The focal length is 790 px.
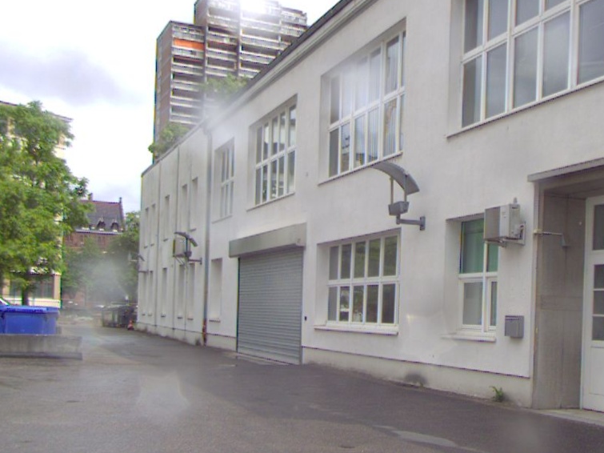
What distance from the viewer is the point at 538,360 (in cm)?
1207

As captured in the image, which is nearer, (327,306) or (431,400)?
(431,400)

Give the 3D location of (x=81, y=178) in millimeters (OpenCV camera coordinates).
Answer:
(-16014, -3280, 58614)

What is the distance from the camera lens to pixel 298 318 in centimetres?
2157

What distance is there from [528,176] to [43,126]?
49.4 metres

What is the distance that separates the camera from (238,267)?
2753 cm

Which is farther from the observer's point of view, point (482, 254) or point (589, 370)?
point (482, 254)

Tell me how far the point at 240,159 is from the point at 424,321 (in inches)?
548

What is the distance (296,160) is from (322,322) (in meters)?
4.86

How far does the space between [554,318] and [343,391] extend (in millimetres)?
3752

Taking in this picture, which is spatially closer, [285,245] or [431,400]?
[431,400]

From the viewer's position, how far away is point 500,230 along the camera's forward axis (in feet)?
40.5

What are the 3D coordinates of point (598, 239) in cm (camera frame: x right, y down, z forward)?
(472, 20, 1242)

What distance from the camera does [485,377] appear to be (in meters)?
13.1

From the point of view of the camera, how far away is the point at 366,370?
17.3 metres

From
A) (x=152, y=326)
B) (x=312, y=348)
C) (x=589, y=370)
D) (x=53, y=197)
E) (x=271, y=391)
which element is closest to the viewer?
(x=589, y=370)

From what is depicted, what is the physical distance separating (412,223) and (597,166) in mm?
5233

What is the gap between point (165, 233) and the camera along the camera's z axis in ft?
128

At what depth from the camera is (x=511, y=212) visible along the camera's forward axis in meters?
12.4

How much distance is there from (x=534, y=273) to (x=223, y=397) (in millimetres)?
5252

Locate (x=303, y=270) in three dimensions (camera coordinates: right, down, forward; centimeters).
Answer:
(6, 118, 2146)

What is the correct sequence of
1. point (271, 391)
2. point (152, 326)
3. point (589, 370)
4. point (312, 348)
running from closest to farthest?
point (589, 370) < point (271, 391) < point (312, 348) < point (152, 326)

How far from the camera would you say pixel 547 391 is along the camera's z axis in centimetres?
1206
